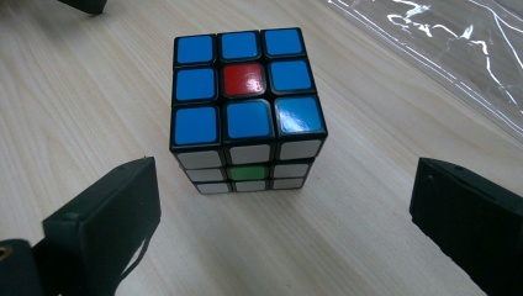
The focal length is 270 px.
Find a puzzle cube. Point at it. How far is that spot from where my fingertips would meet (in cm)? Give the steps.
Where the fingertips would meet: pixel (282, 168), depth ≈ 11.2 cm
Puzzle cube: pixel (243, 111), depth ≈ 9.8 cm
Forward = object depth − fingertip depth = 9.8 − 11.2 = -1.4 cm
Right of the fingertips ≈ -1.5 cm
Down from the fingertips ≈ -2.2 cm
Total distance = √(forward² + right² + down²) = √((-1.4)² + (-1.5)² + (-2.2)²) = 3.0 cm
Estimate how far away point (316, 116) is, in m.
0.10
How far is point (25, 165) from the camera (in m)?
0.15
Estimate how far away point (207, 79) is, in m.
0.10
